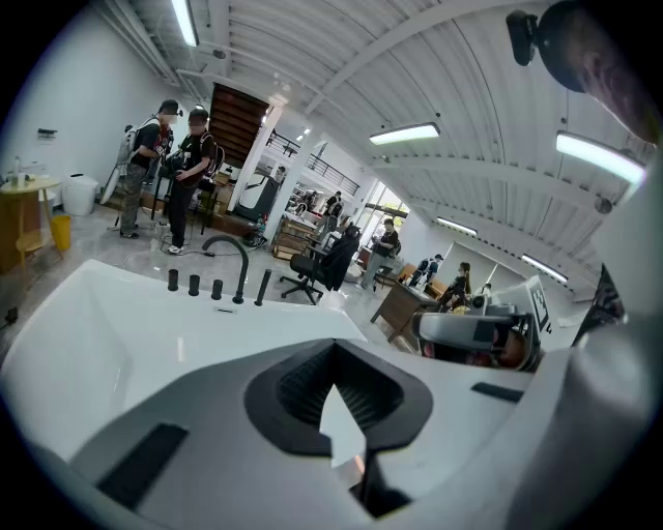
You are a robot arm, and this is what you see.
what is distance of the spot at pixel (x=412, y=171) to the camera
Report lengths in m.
About 2.80 meters.
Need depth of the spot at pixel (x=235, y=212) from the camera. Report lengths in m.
About 2.69 meters.
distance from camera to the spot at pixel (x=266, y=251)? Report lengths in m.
About 2.58 meters.
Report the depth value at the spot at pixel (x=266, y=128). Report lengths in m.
About 2.13 meters.
